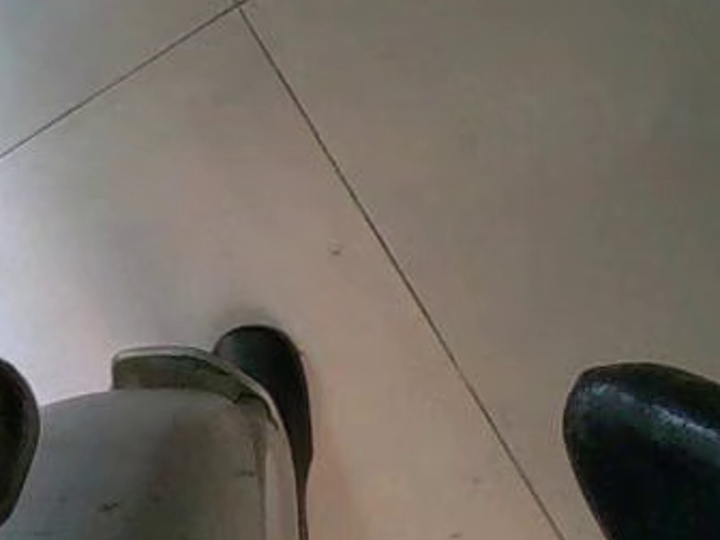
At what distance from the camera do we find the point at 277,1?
593 mm

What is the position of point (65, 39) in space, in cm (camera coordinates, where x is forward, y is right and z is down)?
(58.5, -20.5, -16.0)

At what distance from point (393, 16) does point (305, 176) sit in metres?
0.12

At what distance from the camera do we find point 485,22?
60.2 cm

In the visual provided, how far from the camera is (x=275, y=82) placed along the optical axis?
23.35 inches

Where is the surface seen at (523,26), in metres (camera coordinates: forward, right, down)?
(0.604, 0.107, -0.162)

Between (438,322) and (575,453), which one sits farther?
(438,322)

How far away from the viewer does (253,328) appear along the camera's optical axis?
1.917 ft

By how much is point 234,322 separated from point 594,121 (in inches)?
10.90

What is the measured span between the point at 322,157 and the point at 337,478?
0.22 m

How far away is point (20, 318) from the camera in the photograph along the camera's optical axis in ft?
1.91

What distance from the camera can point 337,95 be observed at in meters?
0.60

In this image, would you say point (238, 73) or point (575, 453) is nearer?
point (575, 453)

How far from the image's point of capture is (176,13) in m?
0.59

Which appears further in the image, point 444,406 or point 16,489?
point 444,406

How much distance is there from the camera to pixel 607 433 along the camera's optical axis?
0.10m

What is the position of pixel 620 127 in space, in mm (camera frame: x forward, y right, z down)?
(609, 170, -94)

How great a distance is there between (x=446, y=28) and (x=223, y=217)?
0.644ft

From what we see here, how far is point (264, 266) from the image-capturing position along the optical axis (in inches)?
23.32

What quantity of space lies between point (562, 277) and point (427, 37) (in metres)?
0.18

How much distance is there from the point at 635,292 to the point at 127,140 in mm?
359
